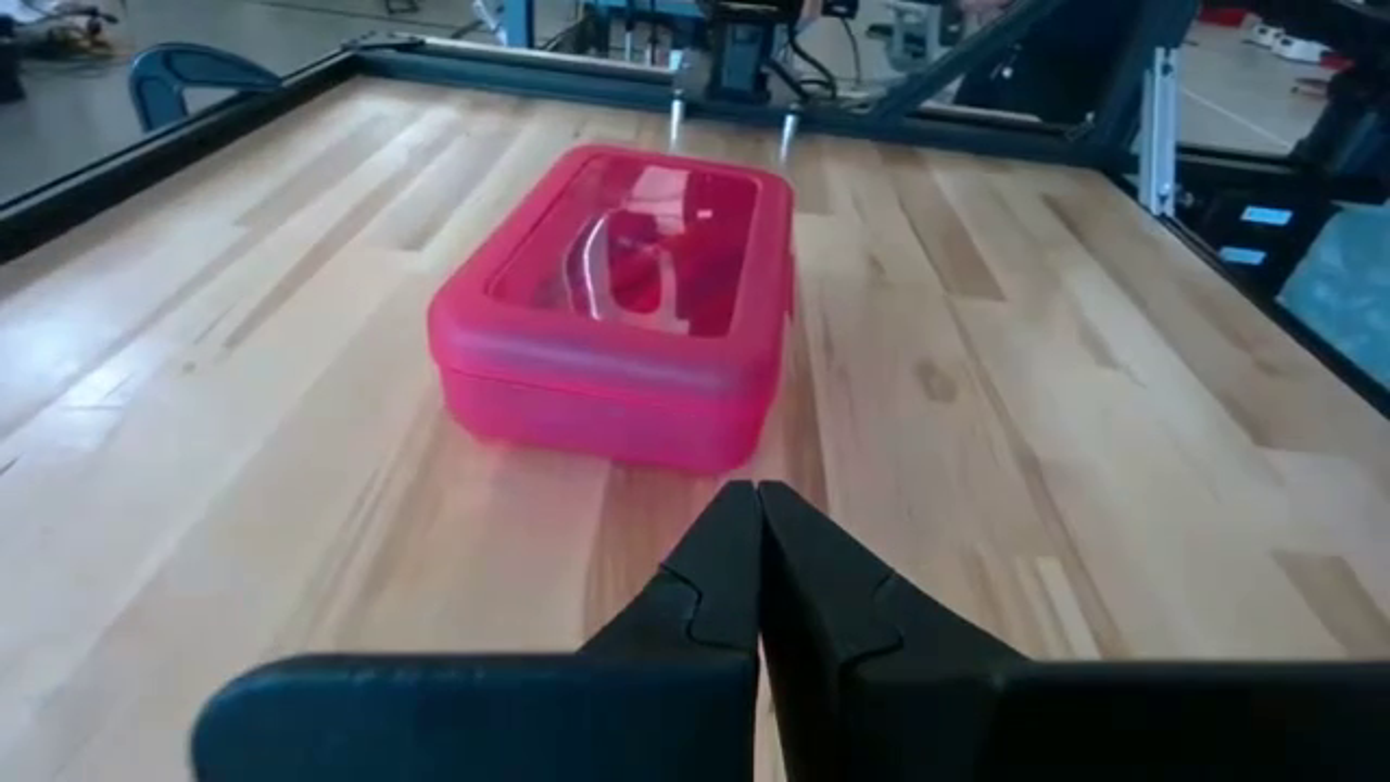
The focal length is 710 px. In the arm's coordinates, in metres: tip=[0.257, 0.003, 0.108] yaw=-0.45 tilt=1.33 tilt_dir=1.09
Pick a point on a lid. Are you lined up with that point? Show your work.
Lid: at (650, 246)
Spot straight below the gripper: below the picture
Offset right in the picture ≈ -0.031 m
Offset up in the picture ≈ 0.289 m
Picture right, in the arm's axes = (cos(yaw), sin(yaw)) = (cos(-0.45), sin(-0.45)) = (0.900, -0.435)
Picture up, in the arm's axes = (-sin(yaw), cos(yaw)) = (0.435, 0.900)
Move = offset right × picture right + offset up × picture up = -0.031 × (0.900, -0.435) + 0.289 × (0.435, 0.900) = (0.098, 0.274) m
Target = tip + move = (0.257, 0.003) + (0.098, 0.274) = (0.355, 0.277) m
Length of the move = √(0.098² + 0.274²) = 0.291 m
Lined up (within 0.02 m)? 0.291 ≥ 0.02, so no
